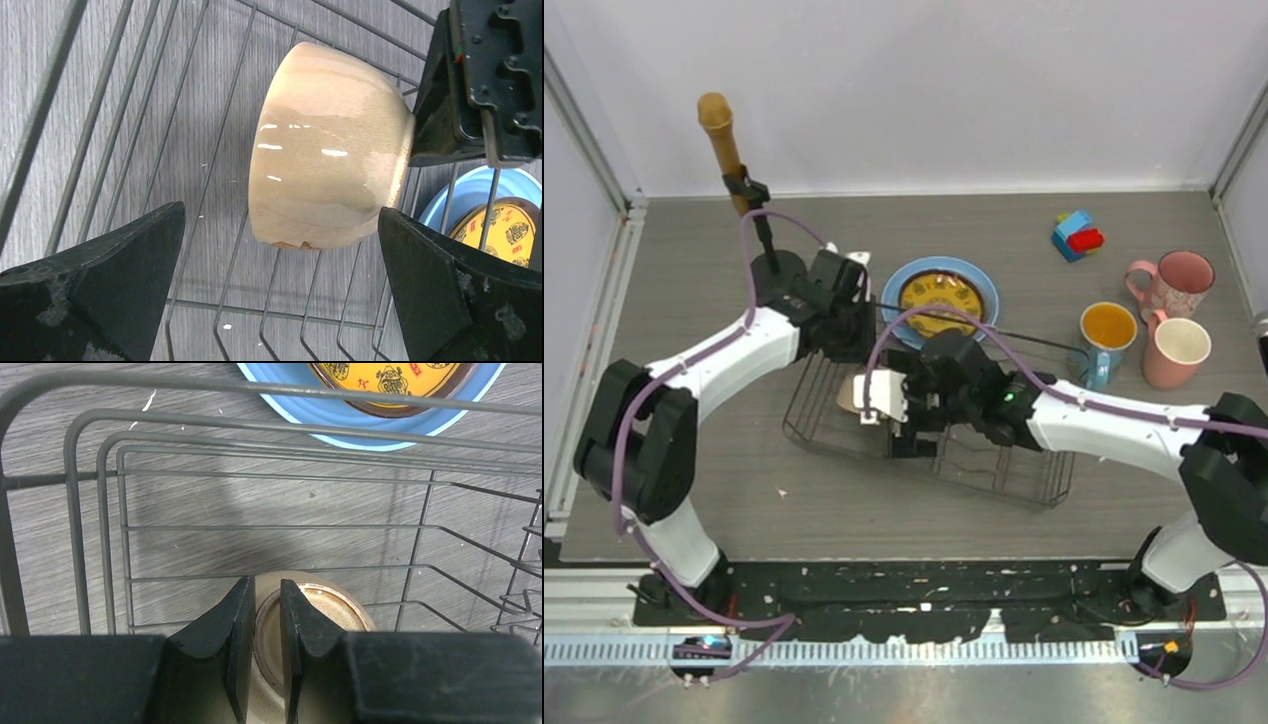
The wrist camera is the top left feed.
Input: distance camera the beige bowl at pixel <326, 176>
Output: 14.8 centimetres.
Input: Give your best guess for how wide the beige bowl at pixel <326, 176> is.
Output: 6.9 centimetres.
